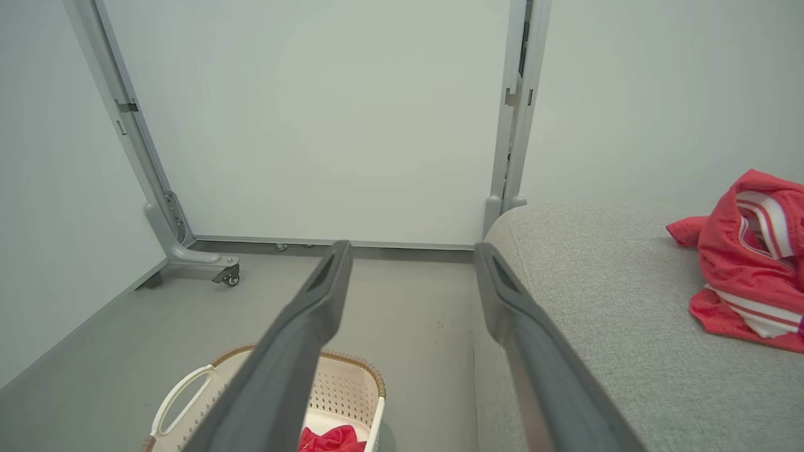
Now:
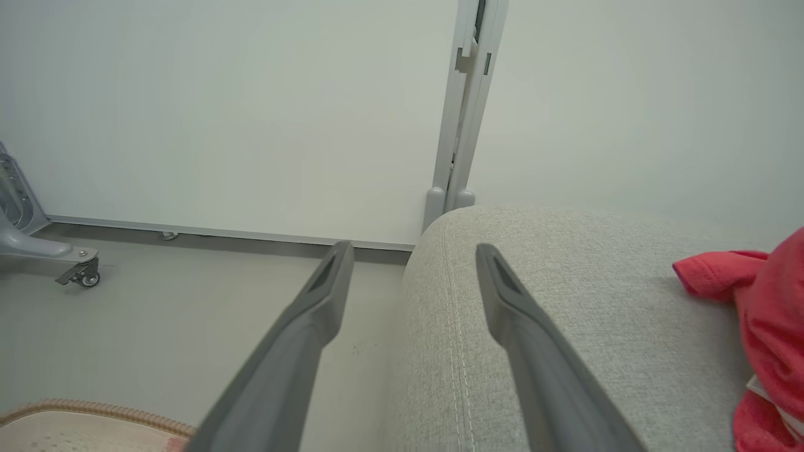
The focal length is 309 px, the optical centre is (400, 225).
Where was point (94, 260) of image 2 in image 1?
[237, 265]
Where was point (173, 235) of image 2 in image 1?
[284, 246]
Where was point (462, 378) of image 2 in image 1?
[531, 293]
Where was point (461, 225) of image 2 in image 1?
[520, 216]
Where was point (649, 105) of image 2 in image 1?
[672, 115]
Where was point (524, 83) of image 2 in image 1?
[561, 109]
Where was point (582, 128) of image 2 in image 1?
[615, 139]
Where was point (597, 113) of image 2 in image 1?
[626, 126]
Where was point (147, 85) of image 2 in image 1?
[278, 135]
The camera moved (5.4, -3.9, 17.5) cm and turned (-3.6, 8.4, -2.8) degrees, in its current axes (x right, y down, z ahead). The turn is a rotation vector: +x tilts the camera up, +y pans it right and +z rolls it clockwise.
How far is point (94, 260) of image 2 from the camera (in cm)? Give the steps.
Same point in image 1: (237, 265)
Lens distortion: too large to triangulate
Estimated depth ≈ 63.4 cm
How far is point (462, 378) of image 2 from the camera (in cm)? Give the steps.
Same point in image 1: (531, 293)
Lens distortion: small
Without the rotation = (531, 293) rotated by (3.6, -8.4, 2.8) degrees = (476, 275)
Disparity in y = 275 − 378 = -103 px
Pixels from centre = 275 − 225 = 50 px
Depth = (focal length × move down − pixels from centre × move ahead) ÷ disparity = (309 × (-3.9) − 50 × 17.5) ÷ (-103) = (-1205.1 − 875) ÷ (-103) = -2080.1 ÷ (-103) = 20.2 cm
